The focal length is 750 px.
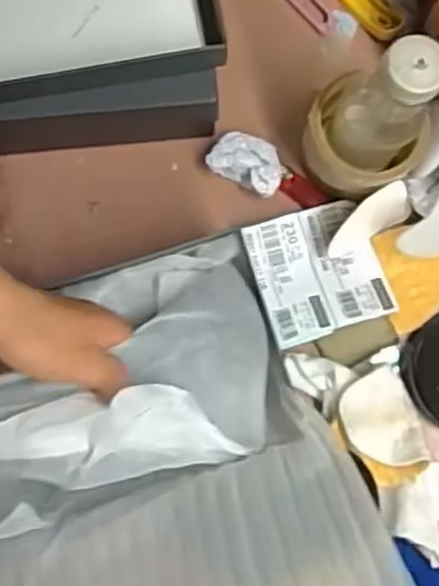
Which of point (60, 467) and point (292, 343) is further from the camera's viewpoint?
point (292, 343)

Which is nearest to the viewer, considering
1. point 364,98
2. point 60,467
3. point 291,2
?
point 60,467

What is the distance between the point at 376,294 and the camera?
1.973ft

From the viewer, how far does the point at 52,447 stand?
0.465m

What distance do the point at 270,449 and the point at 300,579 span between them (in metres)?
0.080

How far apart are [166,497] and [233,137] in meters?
0.278

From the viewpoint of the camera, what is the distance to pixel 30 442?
0.461m

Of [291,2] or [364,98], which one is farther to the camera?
[291,2]

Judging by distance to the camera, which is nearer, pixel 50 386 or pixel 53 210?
pixel 50 386

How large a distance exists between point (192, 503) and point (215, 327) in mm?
108

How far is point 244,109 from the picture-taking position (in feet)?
2.123

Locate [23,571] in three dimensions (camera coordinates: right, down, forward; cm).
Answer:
(-11.7, 16.2, 48.4)

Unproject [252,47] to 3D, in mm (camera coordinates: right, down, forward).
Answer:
(30, -219, 648)

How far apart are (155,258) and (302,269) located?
0.426ft

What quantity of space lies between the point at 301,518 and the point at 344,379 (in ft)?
0.455

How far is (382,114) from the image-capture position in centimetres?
57.8

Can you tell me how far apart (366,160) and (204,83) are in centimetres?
14.2

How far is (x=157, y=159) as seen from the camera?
625 mm

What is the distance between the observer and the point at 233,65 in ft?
2.151

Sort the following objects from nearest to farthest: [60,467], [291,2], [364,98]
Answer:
[60,467]
[364,98]
[291,2]

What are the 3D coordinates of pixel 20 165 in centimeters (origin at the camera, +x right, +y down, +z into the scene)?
(-16.8, -10.8, 62.5)

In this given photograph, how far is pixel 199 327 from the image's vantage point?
50.6 cm

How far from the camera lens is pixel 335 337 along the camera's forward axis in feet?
1.980
